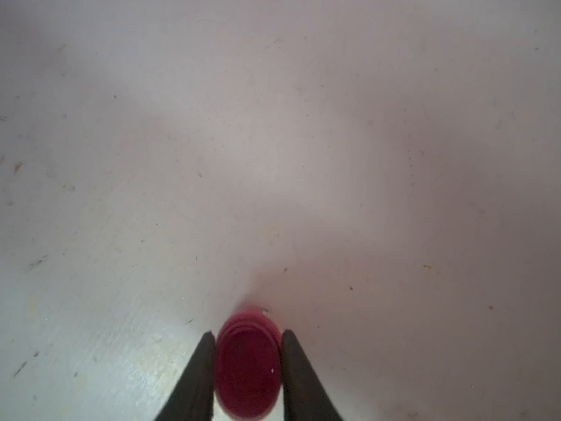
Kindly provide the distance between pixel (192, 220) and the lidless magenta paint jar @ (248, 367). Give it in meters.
It comes to 0.075 m.
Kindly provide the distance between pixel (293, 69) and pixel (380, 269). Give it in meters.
It comes to 0.121 m.
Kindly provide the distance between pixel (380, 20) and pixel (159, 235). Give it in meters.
It comes to 0.185 m.
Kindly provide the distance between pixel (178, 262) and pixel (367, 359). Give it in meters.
It comes to 0.111 m.
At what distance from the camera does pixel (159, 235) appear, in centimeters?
About 12.7 cm.
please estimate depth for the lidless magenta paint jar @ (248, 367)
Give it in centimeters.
8.8 cm or so.
